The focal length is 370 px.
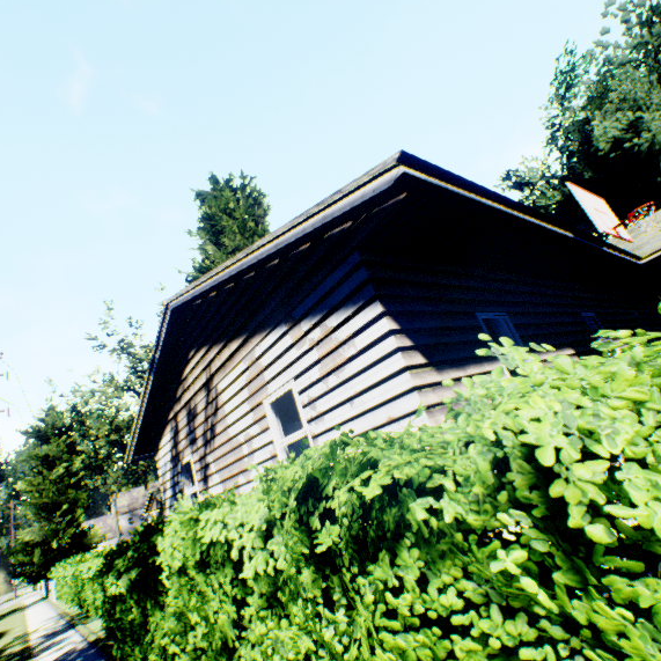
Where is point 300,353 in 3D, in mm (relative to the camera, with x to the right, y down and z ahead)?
(-463, 342, 5576)

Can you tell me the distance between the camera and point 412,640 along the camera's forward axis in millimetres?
1833

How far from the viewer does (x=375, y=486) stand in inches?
70.1

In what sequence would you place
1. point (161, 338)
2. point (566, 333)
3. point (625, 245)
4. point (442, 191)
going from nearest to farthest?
point (442, 191), point (566, 333), point (161, 338), point (625, 245)

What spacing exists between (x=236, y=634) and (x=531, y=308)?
6893mm

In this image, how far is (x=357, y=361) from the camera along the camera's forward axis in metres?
4.67

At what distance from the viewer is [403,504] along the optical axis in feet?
6.27

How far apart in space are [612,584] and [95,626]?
1648 cm

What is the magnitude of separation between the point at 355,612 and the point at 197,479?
7.32 meters

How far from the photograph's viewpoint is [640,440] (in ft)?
3.94

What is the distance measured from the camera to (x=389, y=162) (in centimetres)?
340

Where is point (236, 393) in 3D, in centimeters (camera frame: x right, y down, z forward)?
(-184, 121, 720)

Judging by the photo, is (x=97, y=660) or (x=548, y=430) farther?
(x=97, y=660)

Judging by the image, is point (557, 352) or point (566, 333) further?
point (566, 333)

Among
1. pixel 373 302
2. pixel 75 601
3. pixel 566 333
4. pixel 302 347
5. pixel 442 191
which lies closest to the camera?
pixel 442 191

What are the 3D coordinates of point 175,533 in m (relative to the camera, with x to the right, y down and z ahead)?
(-1.86, 2.41, 4.42)

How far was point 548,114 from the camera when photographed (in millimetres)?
27782

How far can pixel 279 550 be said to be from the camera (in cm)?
283

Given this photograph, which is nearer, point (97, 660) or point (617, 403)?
point (617, 403)

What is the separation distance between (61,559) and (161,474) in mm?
29030

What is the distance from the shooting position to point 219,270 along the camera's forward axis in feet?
20.4

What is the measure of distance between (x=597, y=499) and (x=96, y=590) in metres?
17.7

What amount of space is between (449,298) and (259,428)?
3.90 metres
